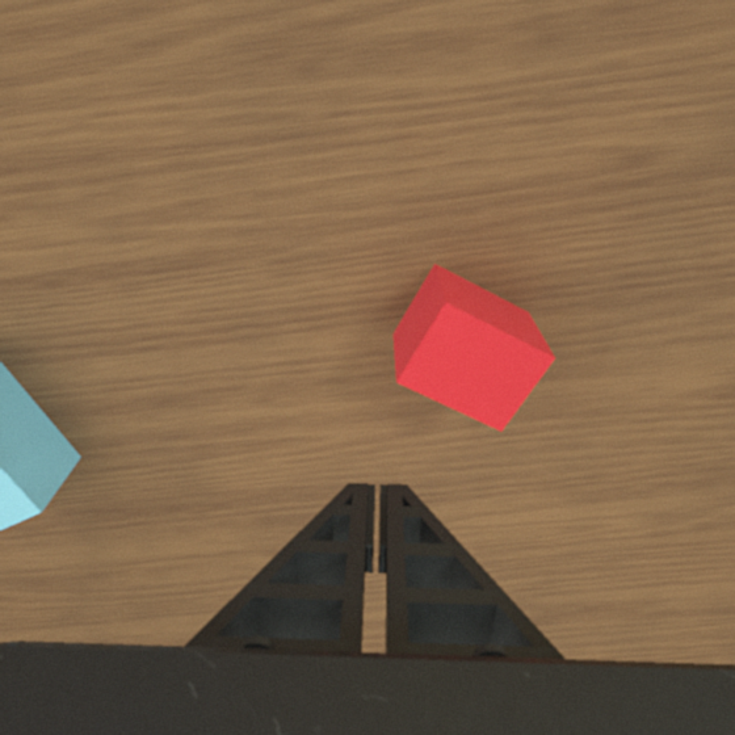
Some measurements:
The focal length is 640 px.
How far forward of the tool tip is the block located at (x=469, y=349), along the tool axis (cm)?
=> 7.4
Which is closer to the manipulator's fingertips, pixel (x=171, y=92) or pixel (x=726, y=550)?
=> pixel (x=171, y=92)
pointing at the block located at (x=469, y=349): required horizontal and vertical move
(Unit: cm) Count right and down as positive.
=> 3.0, -0.5
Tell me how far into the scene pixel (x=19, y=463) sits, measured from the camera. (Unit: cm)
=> 25.4
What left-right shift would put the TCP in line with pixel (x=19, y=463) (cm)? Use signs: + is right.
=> -14.4
